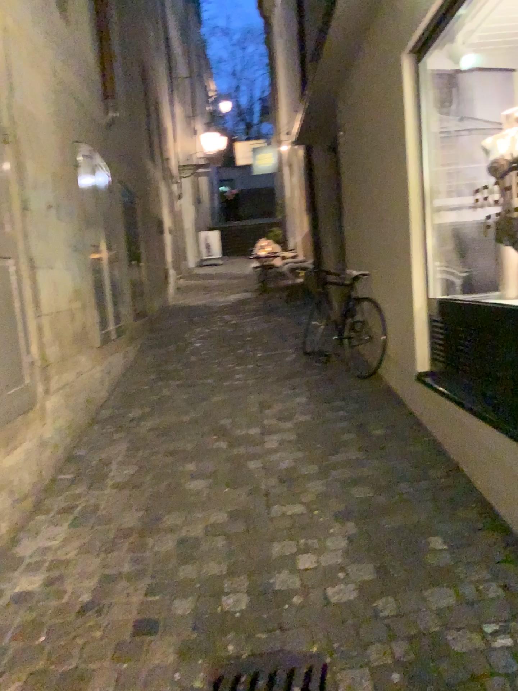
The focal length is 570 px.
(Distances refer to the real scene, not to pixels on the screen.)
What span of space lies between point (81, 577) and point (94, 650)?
0.42 m

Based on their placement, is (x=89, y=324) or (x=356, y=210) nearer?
(x=89, y=324)

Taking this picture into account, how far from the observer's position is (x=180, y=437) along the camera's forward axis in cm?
370

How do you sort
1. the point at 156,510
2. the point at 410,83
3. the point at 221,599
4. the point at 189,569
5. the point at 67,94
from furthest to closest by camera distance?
the point at 67,94 → the point at 410,83 → the point at 156,510 → the point at 189,569 → the point at 221,599

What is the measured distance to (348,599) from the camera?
2031 millimetres

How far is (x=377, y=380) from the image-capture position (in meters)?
4.45

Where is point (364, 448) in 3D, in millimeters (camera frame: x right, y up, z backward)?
(614, -635, -3295)

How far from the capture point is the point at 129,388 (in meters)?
4.77

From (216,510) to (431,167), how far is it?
2.34 metres

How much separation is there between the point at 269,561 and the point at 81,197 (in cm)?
329

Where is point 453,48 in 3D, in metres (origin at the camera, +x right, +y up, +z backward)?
(1.05, 1.55, -3.07)

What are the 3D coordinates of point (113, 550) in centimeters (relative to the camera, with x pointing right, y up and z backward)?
(-62, -91, -243)

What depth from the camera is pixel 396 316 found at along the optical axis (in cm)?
392

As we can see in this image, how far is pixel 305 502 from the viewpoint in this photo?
276 cm

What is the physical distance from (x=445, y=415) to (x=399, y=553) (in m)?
0.99

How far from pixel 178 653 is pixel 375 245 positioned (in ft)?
10.7

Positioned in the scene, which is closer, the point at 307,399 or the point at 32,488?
the point at 32,488

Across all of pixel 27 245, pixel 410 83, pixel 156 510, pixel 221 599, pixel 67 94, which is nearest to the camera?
pixel 221 599

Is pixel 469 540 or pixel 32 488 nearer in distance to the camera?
pixel 469 540

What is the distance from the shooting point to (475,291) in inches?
140

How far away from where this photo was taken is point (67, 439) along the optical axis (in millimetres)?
3594

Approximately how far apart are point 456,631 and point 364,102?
369cm

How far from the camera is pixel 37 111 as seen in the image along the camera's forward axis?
3.47m
